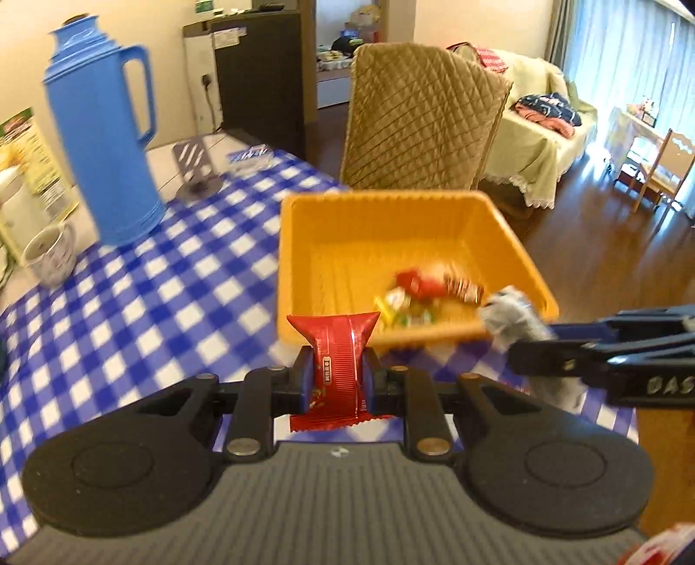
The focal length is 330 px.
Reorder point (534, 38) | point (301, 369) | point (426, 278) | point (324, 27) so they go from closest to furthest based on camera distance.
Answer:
point (301, 369), point (426, 278), point (534, 38), point (324, 27)

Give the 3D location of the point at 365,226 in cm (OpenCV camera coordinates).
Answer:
(3.4, -6.2, 41.4)

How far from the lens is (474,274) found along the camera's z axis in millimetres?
396

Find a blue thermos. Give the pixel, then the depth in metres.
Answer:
(100,143), 0.325 metres

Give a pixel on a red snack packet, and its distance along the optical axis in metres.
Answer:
(337,370), 0.141 metres

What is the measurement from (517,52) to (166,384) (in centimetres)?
360.3

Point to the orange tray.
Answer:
(304, 260)

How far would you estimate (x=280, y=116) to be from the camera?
37.43 inches

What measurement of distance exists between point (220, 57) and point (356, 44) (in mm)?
2955

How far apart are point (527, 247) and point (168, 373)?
183.3cm

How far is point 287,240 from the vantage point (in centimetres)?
33.3

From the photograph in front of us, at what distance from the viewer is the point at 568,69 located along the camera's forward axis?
2.713 meters

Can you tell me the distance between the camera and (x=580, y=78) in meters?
2.687

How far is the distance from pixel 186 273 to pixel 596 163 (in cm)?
426.2

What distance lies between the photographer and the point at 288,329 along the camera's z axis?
0.255 meters

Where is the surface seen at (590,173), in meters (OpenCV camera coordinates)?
(2.633, -1.054, 2.503)

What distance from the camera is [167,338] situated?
1.041 ft

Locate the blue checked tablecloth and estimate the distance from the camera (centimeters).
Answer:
(152, 304), 34.8 centimeters

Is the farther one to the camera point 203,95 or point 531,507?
point 203,95

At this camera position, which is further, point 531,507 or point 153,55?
point 153,55

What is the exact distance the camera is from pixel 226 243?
1.396ft
